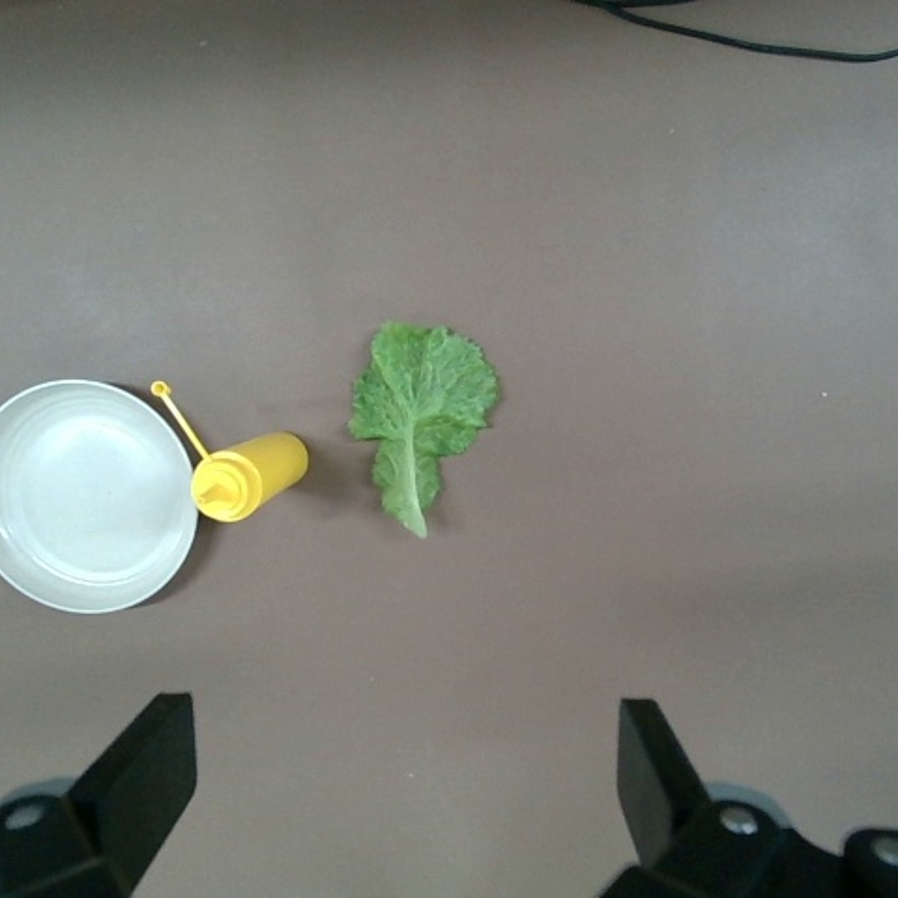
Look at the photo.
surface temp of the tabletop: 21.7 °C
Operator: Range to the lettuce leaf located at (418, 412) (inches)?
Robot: 23.1 in
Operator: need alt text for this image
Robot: Gripper view of a lettuce leaf, a yellow squeeze bottle and a pale plate on a plain brownish-grey surface.
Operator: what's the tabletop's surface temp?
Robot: 21.7 °C
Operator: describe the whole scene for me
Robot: A brownish-grey surface seen from above with a green lettuce leaf near the middle, and a yellow squeeze bottle and a pale round plate to the left. Two black gripper fingers come in at the bottom corners. A black cable runs along the top right.
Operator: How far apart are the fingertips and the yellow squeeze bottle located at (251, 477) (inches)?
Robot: 13.3 in
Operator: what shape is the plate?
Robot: round
